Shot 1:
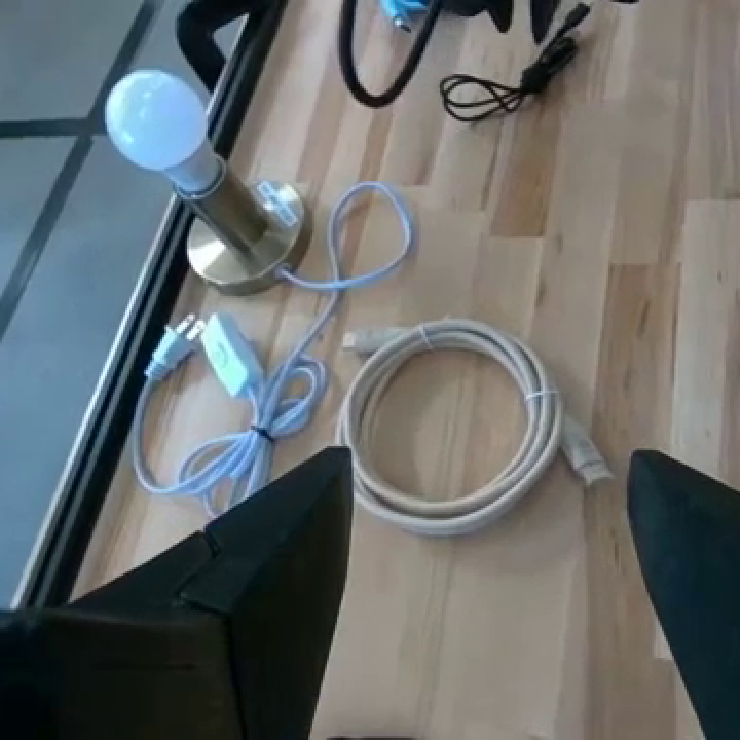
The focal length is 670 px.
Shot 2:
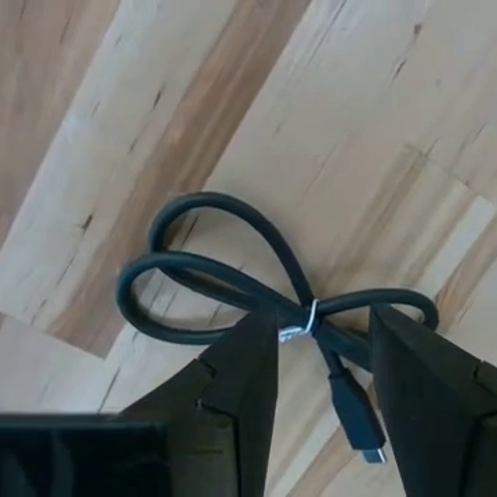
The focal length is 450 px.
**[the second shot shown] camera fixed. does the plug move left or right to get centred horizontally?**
left

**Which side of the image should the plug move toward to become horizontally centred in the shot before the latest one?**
right

